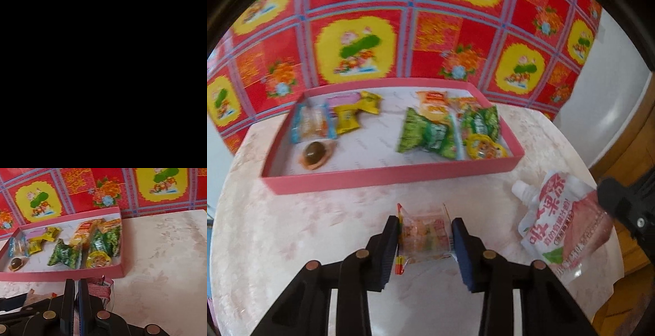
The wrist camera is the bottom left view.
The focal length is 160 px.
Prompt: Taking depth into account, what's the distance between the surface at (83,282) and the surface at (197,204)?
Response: A straight line from the surface at (83,282) to the surface at (197,204) would be 0.354 meters long.

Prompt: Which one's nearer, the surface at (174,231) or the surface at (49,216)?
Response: Between the surface at (174,231) and the surface at (49,216), the lens is nearest to the surface at (174,231).

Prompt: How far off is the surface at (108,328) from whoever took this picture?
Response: The depth at the surface at (108,328) is 0.073 meters.

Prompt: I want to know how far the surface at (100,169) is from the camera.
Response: Seen from the camera, the surface at (100,169) lies at a depth of 0.292 meters.

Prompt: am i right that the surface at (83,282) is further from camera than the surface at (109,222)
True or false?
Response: False

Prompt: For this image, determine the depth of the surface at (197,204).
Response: Looking through the camera, the surface at (197,204) is about 0.328 meters away.

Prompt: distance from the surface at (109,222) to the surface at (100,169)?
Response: A string stretched from the surface at (109,222) to the surface at (100,169) would measure 0.111 meters.

